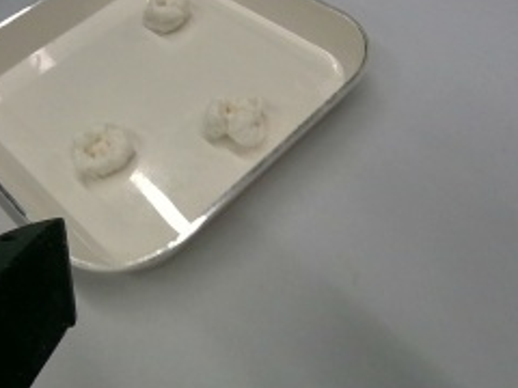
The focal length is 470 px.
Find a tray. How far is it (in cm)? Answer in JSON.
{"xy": [72, 70], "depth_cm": 22.1}
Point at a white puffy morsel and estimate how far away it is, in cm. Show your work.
Position in the image: (100, 149)
Edges: (73, 163), (129, 139)
Size in the image = sqrt((129 - 73)**2 + (163 - 139)**2) = 61 px
True size ~ 2.3 cm
Distance from the camera = focal length * true size / size in the image = 470 * 2.3 / 61 = 17.7 cm
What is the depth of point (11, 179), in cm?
18.8
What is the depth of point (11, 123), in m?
0.206
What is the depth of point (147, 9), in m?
0.224
